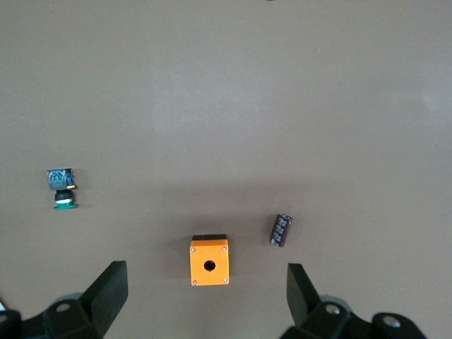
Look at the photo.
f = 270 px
required lateral move for the orange box located at <209, 262> ... left
fingers to the orange box located at <209, 262> forward along the approach axis ... 13.9 inches
